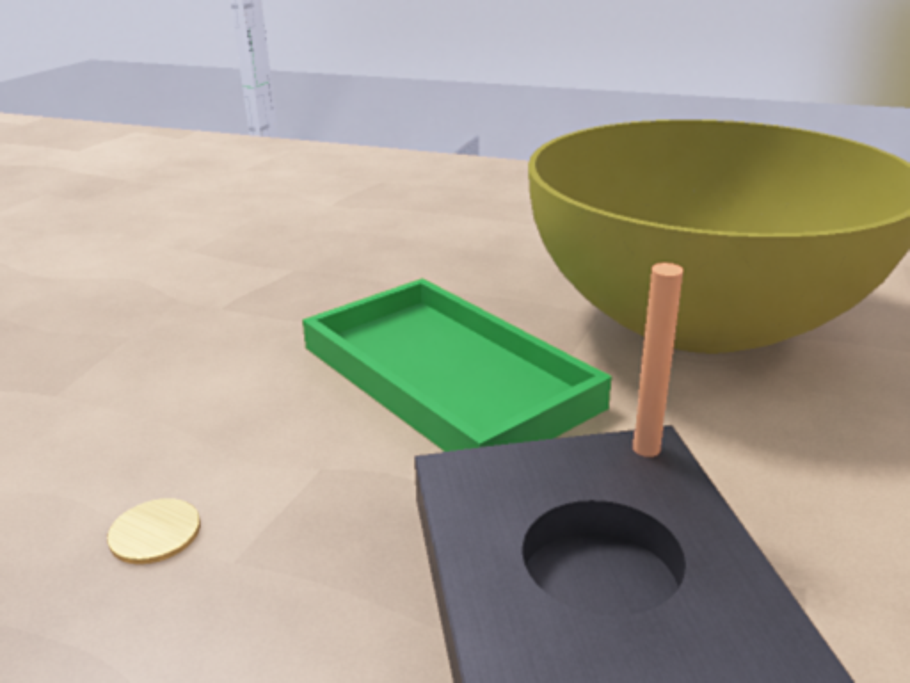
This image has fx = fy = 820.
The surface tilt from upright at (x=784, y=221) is 36 degrees.
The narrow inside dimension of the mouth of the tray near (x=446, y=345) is 1.7 inches.
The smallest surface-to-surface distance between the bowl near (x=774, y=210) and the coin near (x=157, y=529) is 5.0 inches.
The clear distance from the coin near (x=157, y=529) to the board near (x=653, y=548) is 2.1 inches.
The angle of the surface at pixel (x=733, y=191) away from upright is 28 degrees.
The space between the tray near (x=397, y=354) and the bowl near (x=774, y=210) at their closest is 0.7 inches.
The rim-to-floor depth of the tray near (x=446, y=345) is 0.3 inches.
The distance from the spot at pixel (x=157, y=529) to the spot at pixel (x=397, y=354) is 3.8 inches.
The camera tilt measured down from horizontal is 29 degrees.
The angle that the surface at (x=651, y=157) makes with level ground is 78 degrees.
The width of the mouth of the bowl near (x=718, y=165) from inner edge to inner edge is 4.6 inches.
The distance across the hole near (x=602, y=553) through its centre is 1.3 inches.
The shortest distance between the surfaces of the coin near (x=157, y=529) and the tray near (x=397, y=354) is 2.5 inches.
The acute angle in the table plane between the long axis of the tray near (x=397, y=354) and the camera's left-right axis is 51 degrees.
